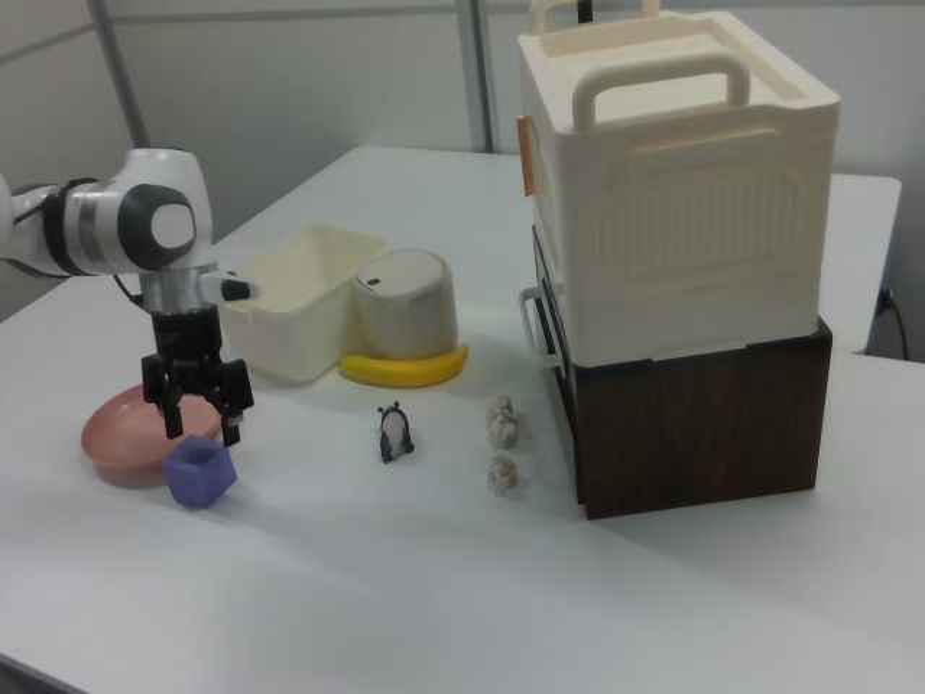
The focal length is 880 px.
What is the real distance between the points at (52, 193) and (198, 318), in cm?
20.2
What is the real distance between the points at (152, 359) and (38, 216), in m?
0.236
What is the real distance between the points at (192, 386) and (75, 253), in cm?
21.8
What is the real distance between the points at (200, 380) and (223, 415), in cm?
4.9
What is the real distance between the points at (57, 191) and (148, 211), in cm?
10.8
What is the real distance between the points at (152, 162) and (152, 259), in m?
0.116
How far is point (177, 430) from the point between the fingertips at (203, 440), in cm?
4.4
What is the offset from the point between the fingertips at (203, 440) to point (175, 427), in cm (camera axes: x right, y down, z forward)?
-3.9, -1.4, 1.6
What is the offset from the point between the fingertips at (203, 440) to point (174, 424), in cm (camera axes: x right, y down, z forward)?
-4.0, -1.8, 1.4
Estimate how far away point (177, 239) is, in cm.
92.6
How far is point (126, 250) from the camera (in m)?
0.883
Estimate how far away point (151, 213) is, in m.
0.890
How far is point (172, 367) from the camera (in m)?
1.051
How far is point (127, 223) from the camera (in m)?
0.876
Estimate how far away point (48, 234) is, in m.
0.894
